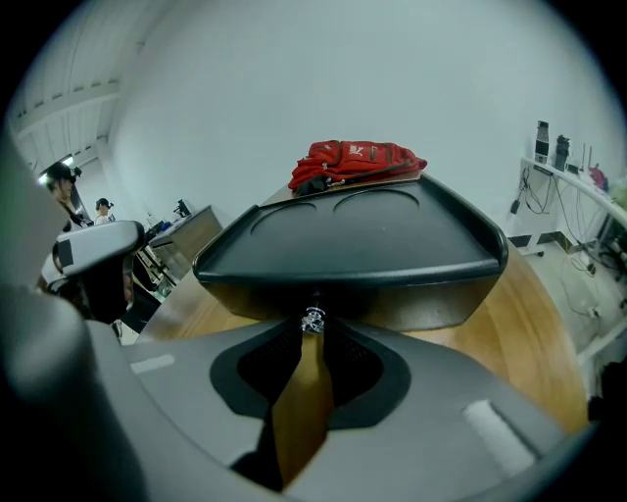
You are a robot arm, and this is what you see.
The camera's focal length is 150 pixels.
Of the surface at [254, 119] and the small silvery knob located at [312, 321], which lies nearer to the camera? Format: JSON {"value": "small silvery knob located at [312, 321]"}
Depth estimate for the surface at [394, 252], please. Give it in cm. A rough figure will do. Format: JSON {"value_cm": 8}
How far back from the lens is the surface at [365, 221], in cm? A rough figure will do. Format: JSON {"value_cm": 12}
Please tell me the depth of the surface at [215, 279] as seen from the camera. Give it in cm. A rough figure will do. Format: JSON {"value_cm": 11}
